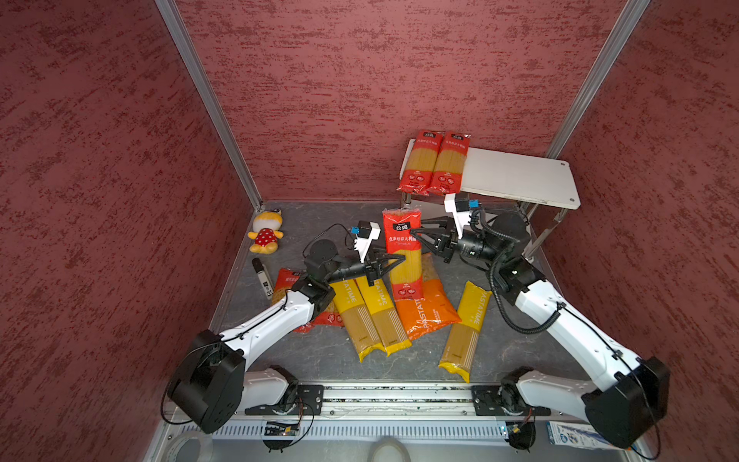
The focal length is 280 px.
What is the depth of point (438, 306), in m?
0.89
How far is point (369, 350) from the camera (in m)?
0.80
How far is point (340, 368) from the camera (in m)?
0.81
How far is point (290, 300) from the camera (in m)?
0.57
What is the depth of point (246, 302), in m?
0.94
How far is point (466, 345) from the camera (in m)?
0.82
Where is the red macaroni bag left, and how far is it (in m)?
(330, 316), 0.870 m
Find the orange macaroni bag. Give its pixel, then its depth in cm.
(434, 310), 88.2 cm
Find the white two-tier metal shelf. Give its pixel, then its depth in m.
(524, 180), 1.327 m
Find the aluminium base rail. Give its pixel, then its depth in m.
(363, 412), 0.742 m
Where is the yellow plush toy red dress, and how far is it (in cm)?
(266, 233), 104.4 cm
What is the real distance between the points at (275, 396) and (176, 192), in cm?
59.0
